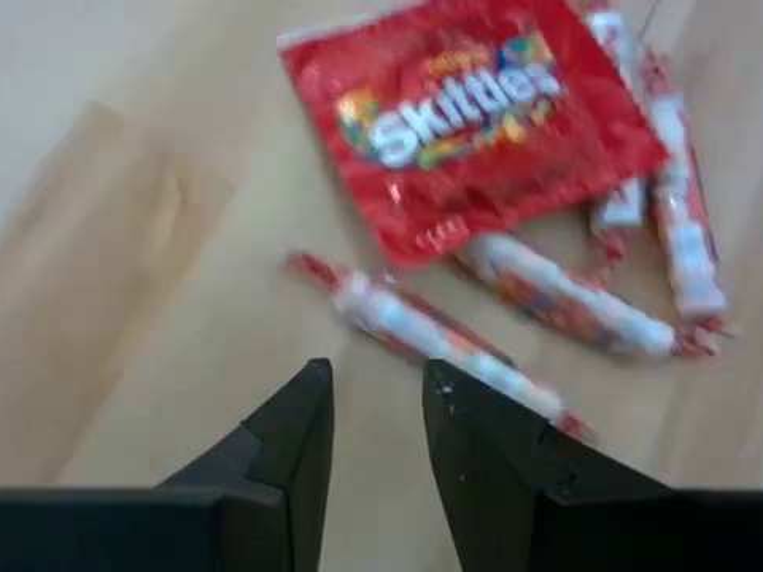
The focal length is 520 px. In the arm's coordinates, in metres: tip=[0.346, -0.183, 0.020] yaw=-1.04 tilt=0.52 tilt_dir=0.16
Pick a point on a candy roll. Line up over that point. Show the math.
Candy roll: at (393, 315)
Going straight down, the gripper lands at: (354, 377)
Gap right in the picture ≈ 0.008 m
Gap up in the picture ≈ 0.015 m
Picture right, in the arm's axes = (cos(yaw), sin(yaw)) = (cos(-1.04), sin(-1.04)) = (0.506, -0.862)
Picture up, in the arm's axes = (-sin(yaw), cos(yaw)) = (0.862, 0.506)
Move = gap right × picture right + gap up × picture up = 0.008 × (0.506, -0.862) + 0.015 × (0.862, 0.506) = (0.017, 0.001) m
Target = tip + move = (0.346, -0.183) + (0.017, 0.001) = (0.363, -0.182) m
Distance to move = √(0.017² + 0.001²) = 0.017 m
Already lined up (within 0.02 m)? 0.017 < 0.02, so yes
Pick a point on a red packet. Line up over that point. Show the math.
Red packet: at (484, 129)
Going straight down, the gripper lands at: (354, 377)
Gap right in the picture ≈ 0.032 m
Gap up in the picture ≈ 0.063 m
Picture right, in the arm's axes = (cos(yaw), sin(yaw)) = (cos(-1.04), sin(-1.04)) = (0.506, -0.862)
Picture up, in the arm's axes = (-sin(yaw), cos(yaw)) = (0.862, 0.506)
Move = gap right × picture right + gap up × picture up = 0.032 × (0.506, -0.862) + 0.063 × (0.862, 0.506) = (0.070, 0.004) m
Target = tip + move = (0.346, -0.183) + (0.070, 0.004) = (0.416, -0.179) m
Distance to move = √(0.070² + 0.004²) = 0.070 m
Already lined up (within 0.02 m)? 0.070 ≥ 0.02, so no
